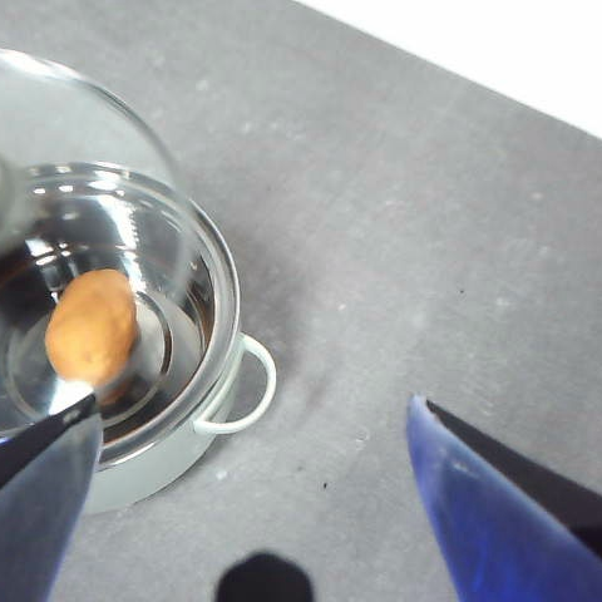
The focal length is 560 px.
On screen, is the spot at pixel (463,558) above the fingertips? no
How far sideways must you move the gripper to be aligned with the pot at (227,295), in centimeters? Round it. left: 2
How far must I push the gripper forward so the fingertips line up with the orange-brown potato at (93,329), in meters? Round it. 0.25
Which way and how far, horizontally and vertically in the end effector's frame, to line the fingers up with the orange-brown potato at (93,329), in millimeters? left: 115 / down: 94
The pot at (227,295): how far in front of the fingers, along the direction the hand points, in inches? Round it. 10
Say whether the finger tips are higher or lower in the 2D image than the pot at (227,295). lower
